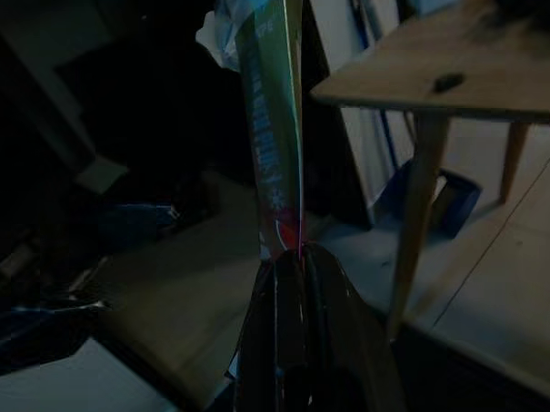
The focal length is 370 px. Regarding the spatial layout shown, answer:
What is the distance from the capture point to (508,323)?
2.888 feet

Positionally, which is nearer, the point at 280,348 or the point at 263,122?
the point at 280,348

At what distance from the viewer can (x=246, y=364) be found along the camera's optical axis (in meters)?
0.07

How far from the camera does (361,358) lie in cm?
7.0

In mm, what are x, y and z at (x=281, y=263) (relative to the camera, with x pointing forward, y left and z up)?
(92, -2, -14)

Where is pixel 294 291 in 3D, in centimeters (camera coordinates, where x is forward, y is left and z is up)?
(8.2, -0.4, -1.9)

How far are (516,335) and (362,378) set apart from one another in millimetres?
999

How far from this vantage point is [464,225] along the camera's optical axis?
1.16 m

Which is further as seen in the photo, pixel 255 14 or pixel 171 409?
pixel 171 409

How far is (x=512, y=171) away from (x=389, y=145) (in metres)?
0.38

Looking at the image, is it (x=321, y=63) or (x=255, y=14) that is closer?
(x=255, y=14)

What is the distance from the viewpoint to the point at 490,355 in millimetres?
843

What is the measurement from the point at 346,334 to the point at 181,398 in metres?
1.14

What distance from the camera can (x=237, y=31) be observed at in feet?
0.37

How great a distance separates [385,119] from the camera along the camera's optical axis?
42.95 inches

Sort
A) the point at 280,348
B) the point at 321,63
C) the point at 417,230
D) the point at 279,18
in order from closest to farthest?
the point at 280,348, the point at 279,18, the point at 417,230, the point at 321,63

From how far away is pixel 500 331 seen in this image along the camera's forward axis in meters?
0.87

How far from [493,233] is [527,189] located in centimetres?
23.1

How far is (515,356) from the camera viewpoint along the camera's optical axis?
831 mm

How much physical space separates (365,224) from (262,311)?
46.60 inches

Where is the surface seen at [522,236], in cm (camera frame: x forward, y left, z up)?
(104.7, -70.4, -8.7)

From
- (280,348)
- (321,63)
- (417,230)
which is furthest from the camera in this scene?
(321,63)
